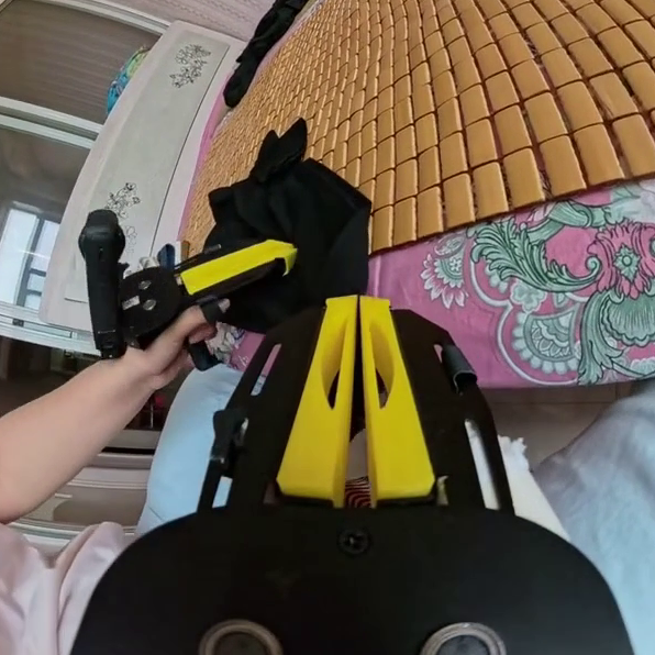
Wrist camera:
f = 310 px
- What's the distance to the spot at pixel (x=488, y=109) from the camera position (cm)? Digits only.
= 14.9
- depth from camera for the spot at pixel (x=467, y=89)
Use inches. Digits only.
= 6.4
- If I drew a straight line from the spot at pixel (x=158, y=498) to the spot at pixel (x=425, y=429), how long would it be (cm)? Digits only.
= 38.0
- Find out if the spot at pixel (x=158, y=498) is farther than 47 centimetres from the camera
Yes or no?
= no
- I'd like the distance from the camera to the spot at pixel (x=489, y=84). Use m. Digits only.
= 0.146
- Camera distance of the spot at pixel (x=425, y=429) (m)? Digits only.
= 0.069
